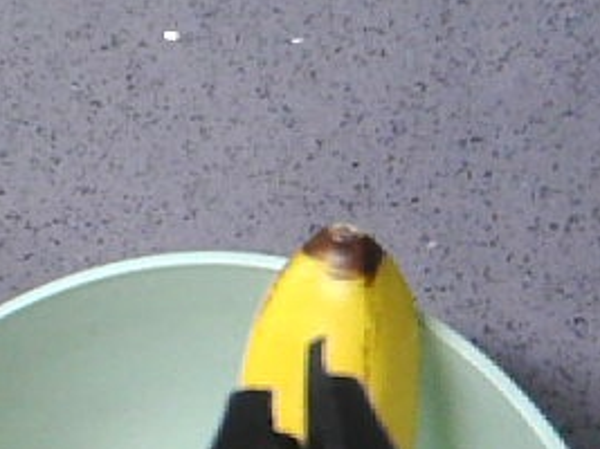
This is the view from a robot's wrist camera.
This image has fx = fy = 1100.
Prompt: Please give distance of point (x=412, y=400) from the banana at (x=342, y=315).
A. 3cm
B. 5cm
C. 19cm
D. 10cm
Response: A.

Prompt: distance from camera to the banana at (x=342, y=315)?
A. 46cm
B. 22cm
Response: B.

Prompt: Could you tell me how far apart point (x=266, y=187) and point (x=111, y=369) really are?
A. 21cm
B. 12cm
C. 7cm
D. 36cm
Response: B.

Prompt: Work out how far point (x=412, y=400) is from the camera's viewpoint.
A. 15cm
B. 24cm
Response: B.

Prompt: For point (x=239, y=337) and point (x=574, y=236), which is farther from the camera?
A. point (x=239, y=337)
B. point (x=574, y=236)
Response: B.

